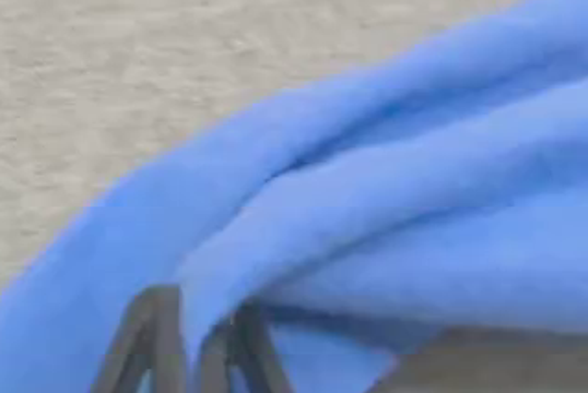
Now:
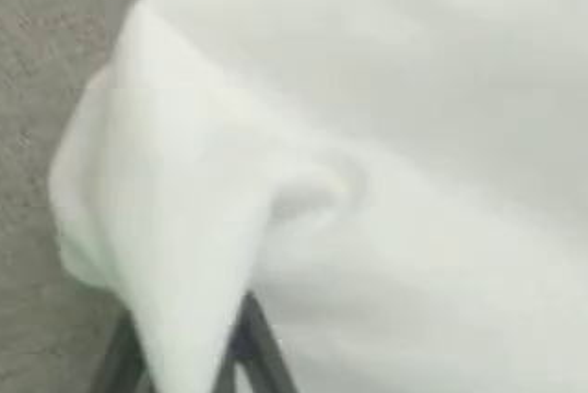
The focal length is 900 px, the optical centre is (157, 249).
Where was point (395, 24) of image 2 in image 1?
out of view
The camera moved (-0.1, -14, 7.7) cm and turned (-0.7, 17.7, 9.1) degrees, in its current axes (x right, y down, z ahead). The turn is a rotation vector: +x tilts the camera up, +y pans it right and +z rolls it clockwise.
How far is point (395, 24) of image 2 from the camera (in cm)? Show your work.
Same point in image 1: out of view, so can't triangulate
Depth by eye ≈ 14.9 cm
